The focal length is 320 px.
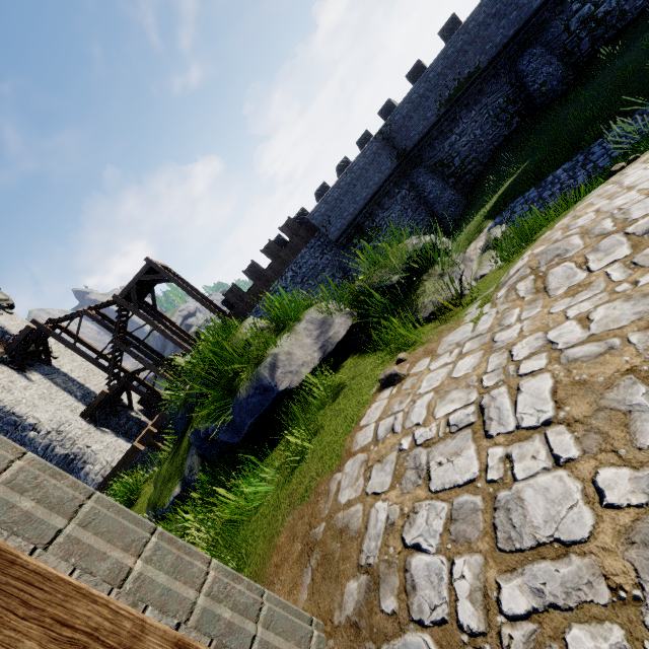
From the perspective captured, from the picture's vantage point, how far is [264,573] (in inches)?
106

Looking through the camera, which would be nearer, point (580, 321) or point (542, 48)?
point (580, 321)

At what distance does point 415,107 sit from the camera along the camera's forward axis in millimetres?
21609

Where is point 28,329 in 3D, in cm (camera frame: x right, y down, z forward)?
(-1778, 27, 1952)

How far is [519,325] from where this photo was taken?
2.65m

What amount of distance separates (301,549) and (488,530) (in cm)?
159

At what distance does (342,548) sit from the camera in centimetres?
219

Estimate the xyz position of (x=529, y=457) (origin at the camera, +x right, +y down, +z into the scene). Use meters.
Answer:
(1.01, 0.65, 1.59)

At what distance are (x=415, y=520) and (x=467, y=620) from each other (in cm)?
53

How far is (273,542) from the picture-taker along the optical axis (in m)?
2.91

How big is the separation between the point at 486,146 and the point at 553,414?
25980 mm

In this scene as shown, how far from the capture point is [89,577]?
1419 millimetres

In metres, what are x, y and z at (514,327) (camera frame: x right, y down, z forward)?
(1.57, 0.02, 2.69)

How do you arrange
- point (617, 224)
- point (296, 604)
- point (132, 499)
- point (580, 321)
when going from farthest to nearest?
point (132, 499) > point (617, 224) > point (296, 604) > point (580, 321)

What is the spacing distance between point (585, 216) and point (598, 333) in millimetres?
2399

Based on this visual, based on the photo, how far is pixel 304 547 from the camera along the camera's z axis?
2.51 meters

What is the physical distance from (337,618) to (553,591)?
1.27 metres

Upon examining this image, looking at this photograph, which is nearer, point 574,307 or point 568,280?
point 574,307

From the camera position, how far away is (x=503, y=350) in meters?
2.45

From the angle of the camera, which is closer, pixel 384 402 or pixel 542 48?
pixel 384 402

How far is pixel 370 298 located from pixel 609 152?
428 inches

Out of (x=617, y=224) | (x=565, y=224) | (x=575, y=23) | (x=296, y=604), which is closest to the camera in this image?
(x=296, y=604)

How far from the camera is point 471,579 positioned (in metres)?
1.43
